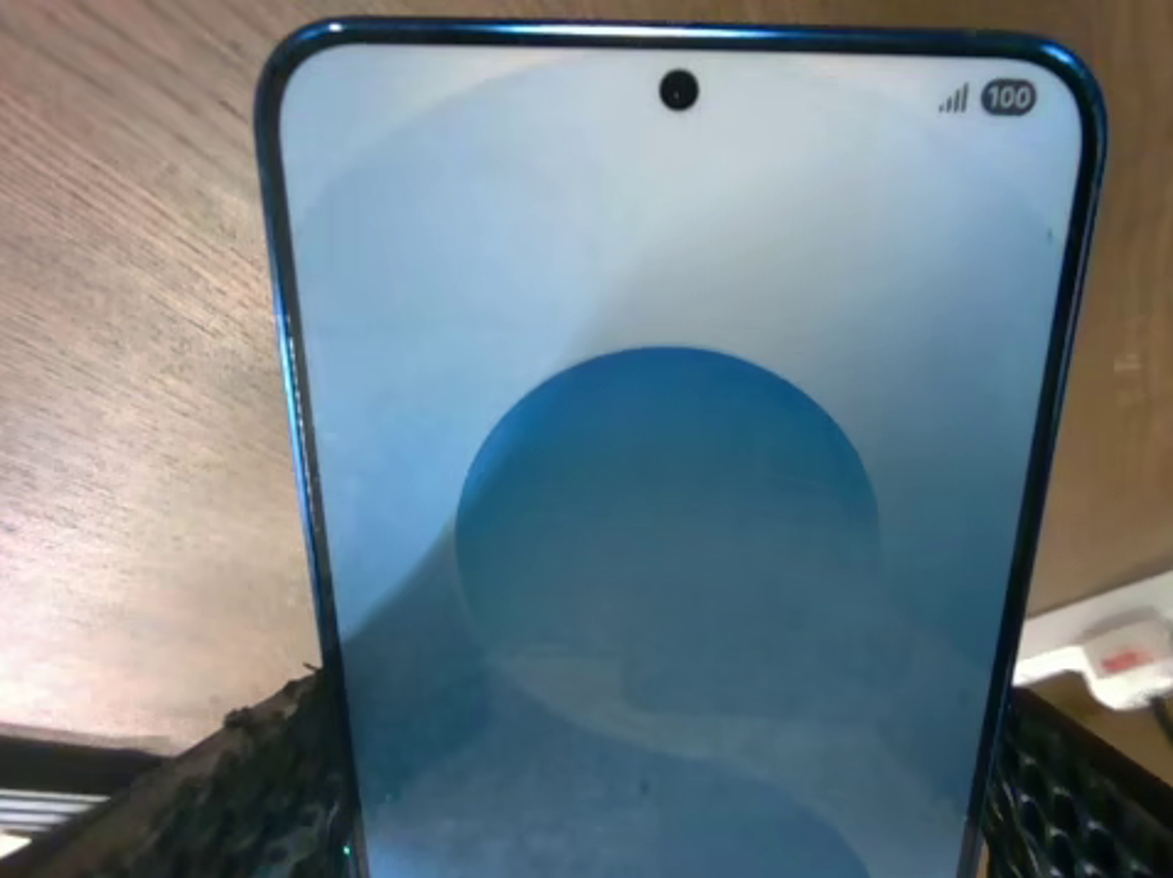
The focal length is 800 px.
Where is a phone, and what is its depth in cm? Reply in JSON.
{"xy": [677, 257], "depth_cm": 7.3}
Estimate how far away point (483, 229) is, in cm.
7.3
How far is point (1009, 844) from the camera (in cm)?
8.7
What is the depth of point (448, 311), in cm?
7.5
